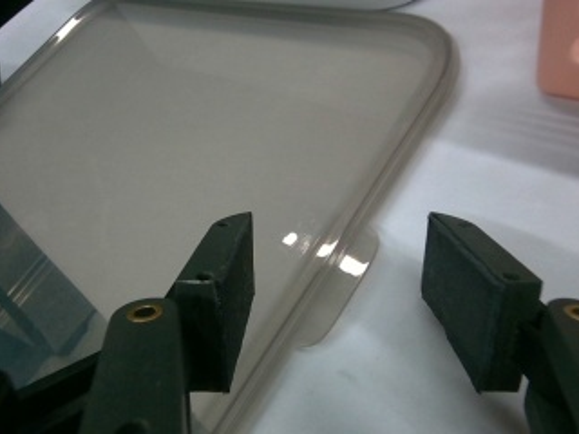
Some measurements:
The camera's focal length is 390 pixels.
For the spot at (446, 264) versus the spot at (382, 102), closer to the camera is the spot at (446, 264).
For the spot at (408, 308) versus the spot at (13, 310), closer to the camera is the spot at (408, 308).
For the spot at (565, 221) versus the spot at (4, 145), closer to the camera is the spot at (565, 221).
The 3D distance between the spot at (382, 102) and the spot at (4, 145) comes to 24.9cm.
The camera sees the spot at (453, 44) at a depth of 16.0cm.
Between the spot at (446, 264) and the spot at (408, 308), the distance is 3.4cm.
